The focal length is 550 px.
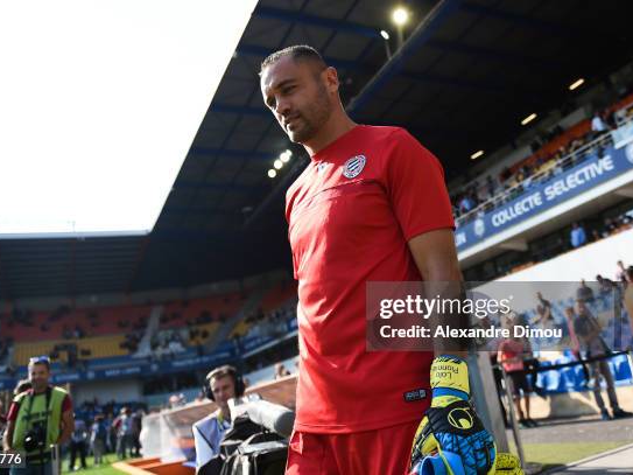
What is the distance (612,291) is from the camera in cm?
529

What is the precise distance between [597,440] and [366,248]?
5.48 meters

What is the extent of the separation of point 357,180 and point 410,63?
1676 cm

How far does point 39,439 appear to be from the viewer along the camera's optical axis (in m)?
5.32

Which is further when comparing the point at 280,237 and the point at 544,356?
the point at 280,237

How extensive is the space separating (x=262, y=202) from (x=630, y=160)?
53.6ft

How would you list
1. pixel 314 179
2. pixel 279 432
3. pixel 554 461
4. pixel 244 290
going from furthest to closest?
pixel 244 290 → pixel 554 461 → pixel 279 432 → pixel 314 179

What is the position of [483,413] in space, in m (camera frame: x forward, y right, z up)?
(4.27, 1.27, -1.35)

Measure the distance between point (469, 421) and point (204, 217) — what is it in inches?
1111

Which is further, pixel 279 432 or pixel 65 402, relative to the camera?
pixel 65 402

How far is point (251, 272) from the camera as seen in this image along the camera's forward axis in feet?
133

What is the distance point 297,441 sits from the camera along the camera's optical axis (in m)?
1.63

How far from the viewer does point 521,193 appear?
701 inches

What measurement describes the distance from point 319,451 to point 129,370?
3354 centimetres

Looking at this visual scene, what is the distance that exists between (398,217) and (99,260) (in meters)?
34.3

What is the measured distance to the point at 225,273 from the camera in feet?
131

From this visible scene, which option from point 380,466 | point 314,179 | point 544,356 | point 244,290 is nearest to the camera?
point 380,466

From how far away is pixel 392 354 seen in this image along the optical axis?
148cm

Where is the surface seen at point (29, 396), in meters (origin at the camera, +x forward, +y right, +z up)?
(5.54, -2.91, -1.61)

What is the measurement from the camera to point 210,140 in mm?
21227

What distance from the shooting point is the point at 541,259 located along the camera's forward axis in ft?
61.4

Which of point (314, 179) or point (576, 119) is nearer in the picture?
point (314, 179)

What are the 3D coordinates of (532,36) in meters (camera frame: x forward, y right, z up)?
(16.68, 6.42, 5.98)
